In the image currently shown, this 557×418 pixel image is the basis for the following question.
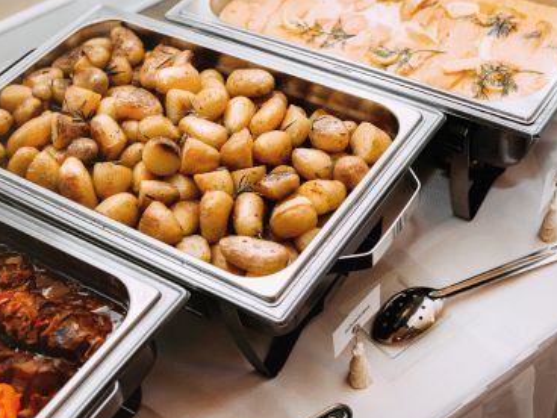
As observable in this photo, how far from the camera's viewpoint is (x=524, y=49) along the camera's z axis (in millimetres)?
1533

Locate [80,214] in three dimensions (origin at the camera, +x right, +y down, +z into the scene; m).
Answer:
(-0.30, 0.01, 1.18)

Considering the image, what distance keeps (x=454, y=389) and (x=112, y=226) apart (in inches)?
23.8

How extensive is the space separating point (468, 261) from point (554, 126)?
1.53 feet

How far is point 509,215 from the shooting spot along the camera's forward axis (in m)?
1.48

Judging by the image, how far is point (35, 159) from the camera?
4.11ft

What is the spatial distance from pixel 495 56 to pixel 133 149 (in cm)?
76

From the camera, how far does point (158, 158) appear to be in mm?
1217

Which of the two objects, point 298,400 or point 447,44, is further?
point 447,44

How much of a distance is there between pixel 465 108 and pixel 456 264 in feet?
0.98

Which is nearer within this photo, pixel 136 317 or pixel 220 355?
pixel 136 317

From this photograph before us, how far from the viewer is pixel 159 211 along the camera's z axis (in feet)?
3.79

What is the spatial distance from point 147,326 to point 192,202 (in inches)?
10.5

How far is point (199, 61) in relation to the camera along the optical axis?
148 cm

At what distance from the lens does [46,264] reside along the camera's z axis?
1180 millimetres

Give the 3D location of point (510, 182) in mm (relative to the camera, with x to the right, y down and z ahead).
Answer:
(491, -56, 1553)

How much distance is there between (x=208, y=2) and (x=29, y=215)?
659mm

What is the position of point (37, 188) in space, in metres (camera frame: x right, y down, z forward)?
(-0.39, -0.03, 1.23)

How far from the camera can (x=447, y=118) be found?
133 cm

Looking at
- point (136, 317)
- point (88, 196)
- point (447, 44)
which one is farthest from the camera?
point (447, 44)

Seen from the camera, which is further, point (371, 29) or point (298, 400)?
point (371, 29)

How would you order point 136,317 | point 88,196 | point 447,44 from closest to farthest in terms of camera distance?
point 136,317 → point 88,196 → point 447,44

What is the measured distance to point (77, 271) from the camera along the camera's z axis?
115cm
